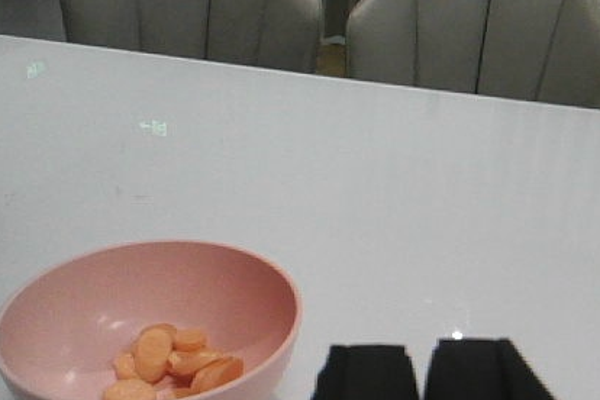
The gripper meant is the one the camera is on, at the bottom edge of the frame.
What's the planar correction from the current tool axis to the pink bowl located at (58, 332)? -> 7 in to the left; 4 in down
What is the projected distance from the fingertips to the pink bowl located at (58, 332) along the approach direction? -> 8 in
